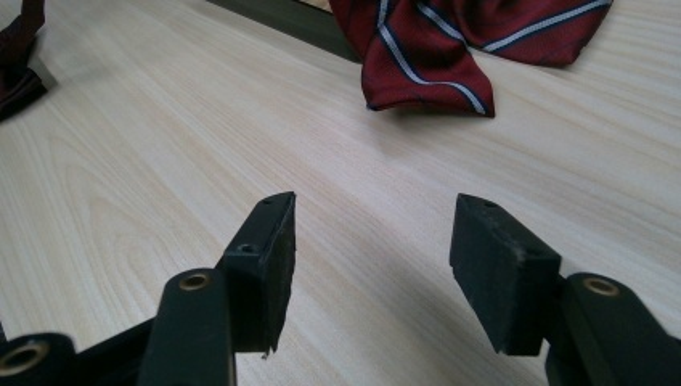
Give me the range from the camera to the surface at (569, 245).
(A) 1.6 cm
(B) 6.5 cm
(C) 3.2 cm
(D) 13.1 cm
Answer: D
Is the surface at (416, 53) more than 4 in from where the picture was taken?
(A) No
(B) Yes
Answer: B
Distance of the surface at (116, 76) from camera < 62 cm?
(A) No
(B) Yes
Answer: B
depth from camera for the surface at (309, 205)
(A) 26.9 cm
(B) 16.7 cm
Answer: B
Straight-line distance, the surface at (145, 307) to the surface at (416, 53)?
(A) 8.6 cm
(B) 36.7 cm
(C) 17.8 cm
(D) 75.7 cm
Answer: C
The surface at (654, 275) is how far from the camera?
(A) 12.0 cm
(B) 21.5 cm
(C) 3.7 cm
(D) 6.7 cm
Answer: A
